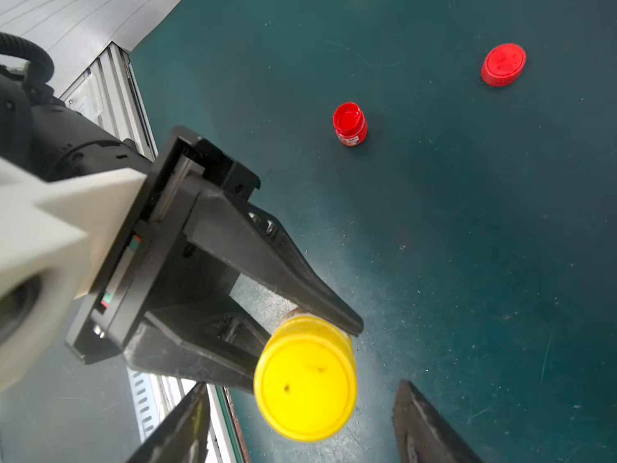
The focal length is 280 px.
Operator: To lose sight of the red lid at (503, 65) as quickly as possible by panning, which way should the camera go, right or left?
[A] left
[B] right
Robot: A
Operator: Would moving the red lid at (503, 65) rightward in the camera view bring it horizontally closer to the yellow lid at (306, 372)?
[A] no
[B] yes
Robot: A
